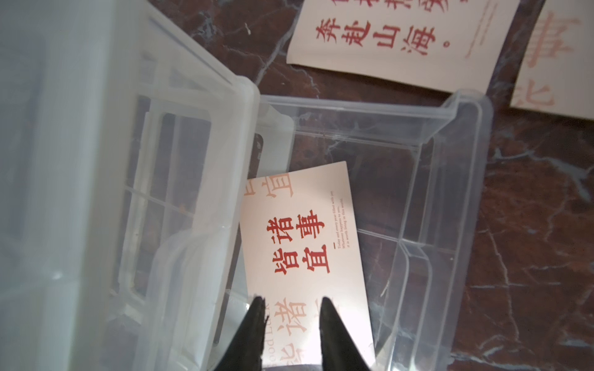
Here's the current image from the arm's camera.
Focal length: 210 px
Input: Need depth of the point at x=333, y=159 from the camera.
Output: Roughly 169 mm
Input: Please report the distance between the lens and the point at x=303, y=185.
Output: Roughly 168 mm
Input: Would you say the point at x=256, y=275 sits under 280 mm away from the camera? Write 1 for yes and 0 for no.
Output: 1
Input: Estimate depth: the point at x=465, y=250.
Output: Roughly 140 mm
